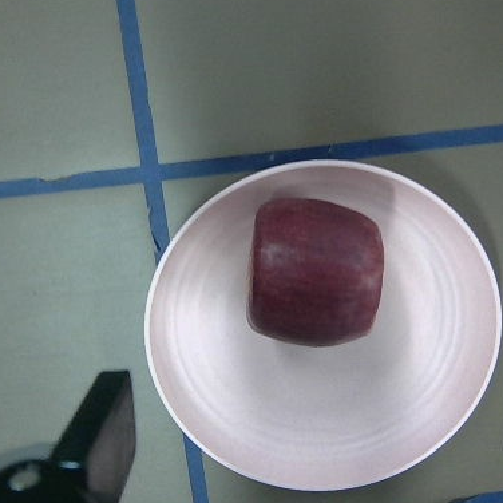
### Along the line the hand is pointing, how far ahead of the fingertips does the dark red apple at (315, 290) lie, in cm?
roughly 13.0 cm

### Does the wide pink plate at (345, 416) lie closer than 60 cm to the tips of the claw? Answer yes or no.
yes

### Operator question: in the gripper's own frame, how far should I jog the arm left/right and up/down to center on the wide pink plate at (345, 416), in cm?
2.8 cm right; 11.7 cm down

